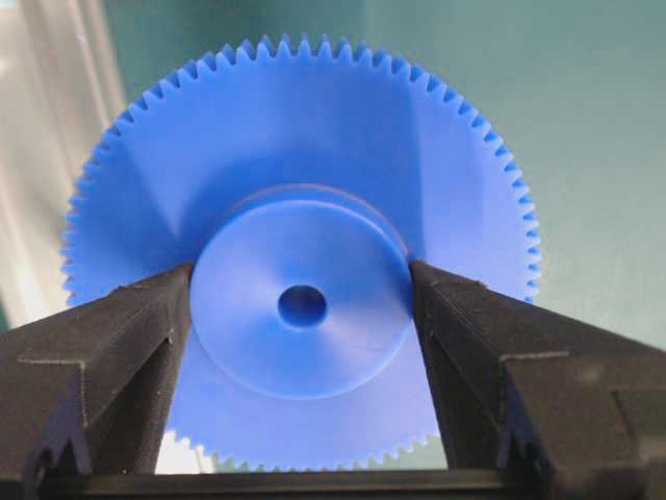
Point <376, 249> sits 16 centimeters from the camera.
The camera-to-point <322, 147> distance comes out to 17 centimeters.
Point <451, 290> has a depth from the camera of 14 centimeters.
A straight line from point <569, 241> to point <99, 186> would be 21 centimeters long.
